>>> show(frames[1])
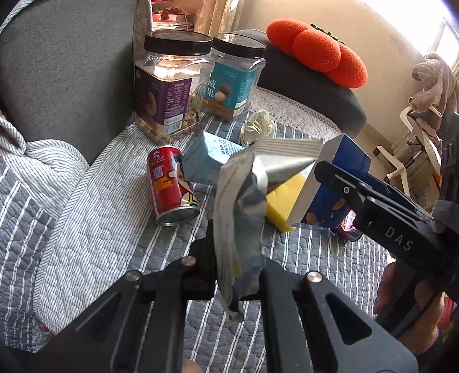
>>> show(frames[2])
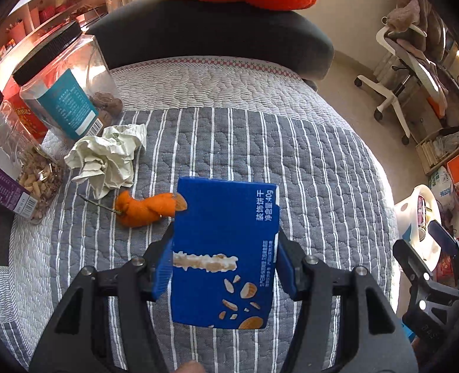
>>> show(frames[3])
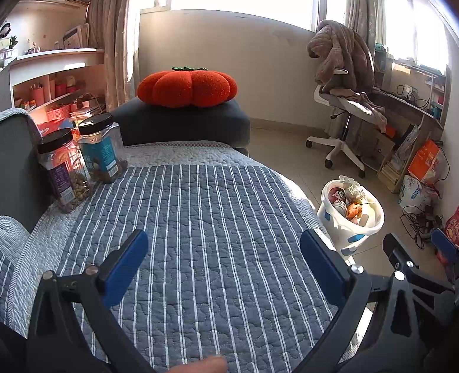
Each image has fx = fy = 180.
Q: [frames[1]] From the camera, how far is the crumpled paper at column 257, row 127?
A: 27cm
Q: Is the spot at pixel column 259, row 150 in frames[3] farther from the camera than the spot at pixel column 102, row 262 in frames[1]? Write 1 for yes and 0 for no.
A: 1
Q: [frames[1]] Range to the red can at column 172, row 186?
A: 18cm
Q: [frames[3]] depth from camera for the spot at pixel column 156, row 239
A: 28cm
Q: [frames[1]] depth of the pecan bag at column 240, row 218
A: 6cm
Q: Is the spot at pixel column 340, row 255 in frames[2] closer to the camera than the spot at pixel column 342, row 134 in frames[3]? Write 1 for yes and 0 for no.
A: 1
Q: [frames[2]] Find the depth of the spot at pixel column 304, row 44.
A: 24cm
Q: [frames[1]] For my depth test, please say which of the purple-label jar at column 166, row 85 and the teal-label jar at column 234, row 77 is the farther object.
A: The teal-label jar
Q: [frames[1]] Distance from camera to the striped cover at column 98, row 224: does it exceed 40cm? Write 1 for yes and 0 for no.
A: 0
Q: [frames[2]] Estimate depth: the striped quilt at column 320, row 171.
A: 21cm
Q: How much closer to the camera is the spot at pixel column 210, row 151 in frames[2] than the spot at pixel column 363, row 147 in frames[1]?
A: 85cm
